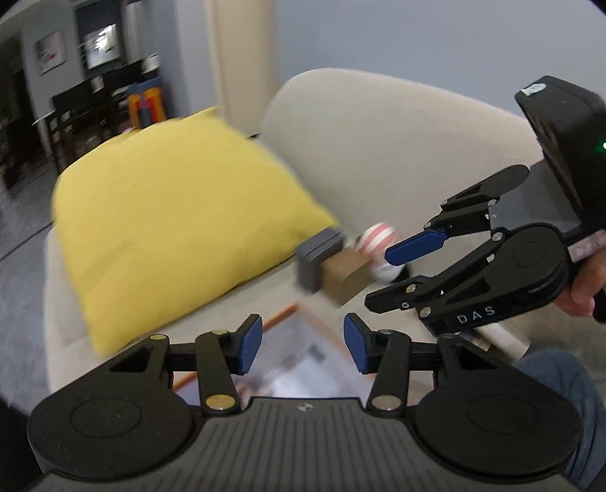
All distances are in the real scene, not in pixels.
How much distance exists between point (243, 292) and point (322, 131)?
36.2 centimetres

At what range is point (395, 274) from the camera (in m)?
0.387

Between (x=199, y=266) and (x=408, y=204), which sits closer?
(x=199, y=266)

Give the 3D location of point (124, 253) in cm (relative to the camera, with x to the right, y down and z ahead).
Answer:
(-25.2, 0.1, 32.8)

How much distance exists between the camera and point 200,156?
37.8cm

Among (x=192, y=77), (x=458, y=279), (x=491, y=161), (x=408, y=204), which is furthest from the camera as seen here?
(x=192, y=77)

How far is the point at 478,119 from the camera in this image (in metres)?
0.311

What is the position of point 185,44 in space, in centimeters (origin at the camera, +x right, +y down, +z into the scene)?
(-74.6, -126.0, 123.6)

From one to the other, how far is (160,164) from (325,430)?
1.395ft

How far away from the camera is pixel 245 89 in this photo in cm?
157.5

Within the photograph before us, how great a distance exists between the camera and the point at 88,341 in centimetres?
33.4

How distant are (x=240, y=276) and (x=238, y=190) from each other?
0.116 meters

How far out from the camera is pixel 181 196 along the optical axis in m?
0.354

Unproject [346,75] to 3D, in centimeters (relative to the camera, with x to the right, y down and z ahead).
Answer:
(7.8, -36.9, 50.0)

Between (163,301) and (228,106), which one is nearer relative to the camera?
(163,301)

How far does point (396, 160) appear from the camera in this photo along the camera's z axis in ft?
1.478

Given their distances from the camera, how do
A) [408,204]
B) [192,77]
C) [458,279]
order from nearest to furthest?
[458,279], [408,204], [192,77]

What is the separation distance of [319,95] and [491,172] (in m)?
0.390

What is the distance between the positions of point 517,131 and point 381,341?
35.0cm

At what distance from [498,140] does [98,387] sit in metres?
0.429

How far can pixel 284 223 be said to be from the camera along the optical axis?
15.15 inches

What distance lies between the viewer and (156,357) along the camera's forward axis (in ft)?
0.244

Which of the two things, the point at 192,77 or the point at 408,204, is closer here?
the point at 408,204
